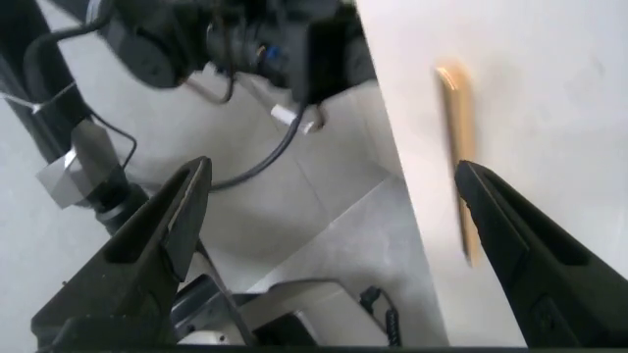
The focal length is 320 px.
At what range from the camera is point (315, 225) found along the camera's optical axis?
1035 millimetres

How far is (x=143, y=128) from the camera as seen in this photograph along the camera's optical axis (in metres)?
0.65

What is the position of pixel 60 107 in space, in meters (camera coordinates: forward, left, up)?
(0.385, 0.302, 0.083)

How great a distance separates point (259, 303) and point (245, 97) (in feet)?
1.65

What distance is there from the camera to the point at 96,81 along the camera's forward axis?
0.57m

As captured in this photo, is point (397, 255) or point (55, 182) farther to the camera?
point (397, 255)

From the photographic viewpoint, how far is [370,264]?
88.9 cm

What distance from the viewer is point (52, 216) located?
2.226ft

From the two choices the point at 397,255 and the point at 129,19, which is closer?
the point at 129,19

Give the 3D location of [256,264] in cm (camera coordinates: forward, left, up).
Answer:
(100.0, 17.1, -27.4)

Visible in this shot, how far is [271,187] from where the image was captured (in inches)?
34.47

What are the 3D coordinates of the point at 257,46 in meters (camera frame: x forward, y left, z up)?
(0.219, 0.037, 0.089)

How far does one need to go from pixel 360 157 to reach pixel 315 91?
31.07 inches

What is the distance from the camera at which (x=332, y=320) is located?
75.6 cm

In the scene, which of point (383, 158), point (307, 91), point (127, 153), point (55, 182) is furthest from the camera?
point (383, 158)

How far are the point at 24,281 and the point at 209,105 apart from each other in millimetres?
581

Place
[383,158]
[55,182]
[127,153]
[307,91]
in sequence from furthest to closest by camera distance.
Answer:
1. [383,158]
2. [127,153]
3. [55,182]
4. [307,91]

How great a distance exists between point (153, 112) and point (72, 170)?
23.4 cm

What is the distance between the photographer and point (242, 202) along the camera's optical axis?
0.86 metres

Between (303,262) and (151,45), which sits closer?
(151,45)

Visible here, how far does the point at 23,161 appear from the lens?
609mm

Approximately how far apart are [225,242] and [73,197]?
0.47 m

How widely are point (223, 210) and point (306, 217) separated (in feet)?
0.88
